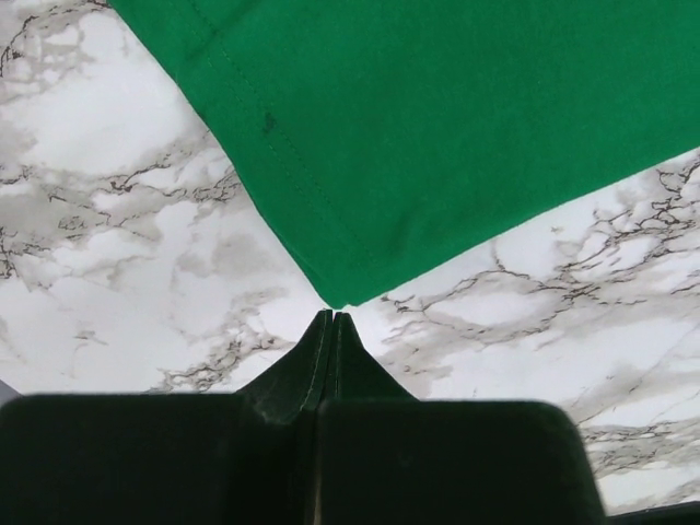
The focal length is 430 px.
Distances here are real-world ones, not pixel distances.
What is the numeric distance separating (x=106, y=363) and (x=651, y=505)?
341mm

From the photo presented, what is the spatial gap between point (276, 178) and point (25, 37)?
102 millimetres

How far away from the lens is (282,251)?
191mm

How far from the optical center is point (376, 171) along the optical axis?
0.531 feet

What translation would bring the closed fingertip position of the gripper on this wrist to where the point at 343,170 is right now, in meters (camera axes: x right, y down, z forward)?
(0.003, -0.056, 0.014)

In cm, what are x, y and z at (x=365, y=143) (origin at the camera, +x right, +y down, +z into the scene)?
(0.5, -4.5, 15.7)

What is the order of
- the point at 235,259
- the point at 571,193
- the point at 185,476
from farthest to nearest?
1. the point at 235,259
2. the point at 571,193
3. the point at 185,476

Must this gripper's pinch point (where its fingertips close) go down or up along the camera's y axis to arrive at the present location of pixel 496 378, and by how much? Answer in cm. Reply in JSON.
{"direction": "down", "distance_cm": 3.8}

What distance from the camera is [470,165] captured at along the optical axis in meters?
0.16

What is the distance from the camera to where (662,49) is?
0.13 meters

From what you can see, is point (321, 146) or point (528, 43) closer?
point (528, 43)

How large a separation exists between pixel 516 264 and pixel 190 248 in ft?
0.48

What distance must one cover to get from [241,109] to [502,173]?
0.10 metres

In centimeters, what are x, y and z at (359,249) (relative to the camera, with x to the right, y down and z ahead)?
(0.3, -0.7, 18.0)

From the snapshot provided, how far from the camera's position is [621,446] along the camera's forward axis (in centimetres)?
23.7

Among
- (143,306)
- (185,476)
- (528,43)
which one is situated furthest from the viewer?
(143,306)

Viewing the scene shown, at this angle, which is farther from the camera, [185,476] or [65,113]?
[65,113]

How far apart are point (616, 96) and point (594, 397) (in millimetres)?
151

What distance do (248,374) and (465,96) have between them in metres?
0.18

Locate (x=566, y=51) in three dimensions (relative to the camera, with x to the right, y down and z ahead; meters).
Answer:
(0.068, -0.069, 0.135)

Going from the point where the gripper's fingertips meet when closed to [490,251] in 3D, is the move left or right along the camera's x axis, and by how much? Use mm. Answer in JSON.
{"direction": "right", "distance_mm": 64}

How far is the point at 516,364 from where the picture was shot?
0.696 ft

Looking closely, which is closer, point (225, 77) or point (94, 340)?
point (225, 77)

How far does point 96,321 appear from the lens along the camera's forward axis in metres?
0.23

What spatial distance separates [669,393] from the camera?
21.1 cm

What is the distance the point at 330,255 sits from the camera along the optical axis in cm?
18.4

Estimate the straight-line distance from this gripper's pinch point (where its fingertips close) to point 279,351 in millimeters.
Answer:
87
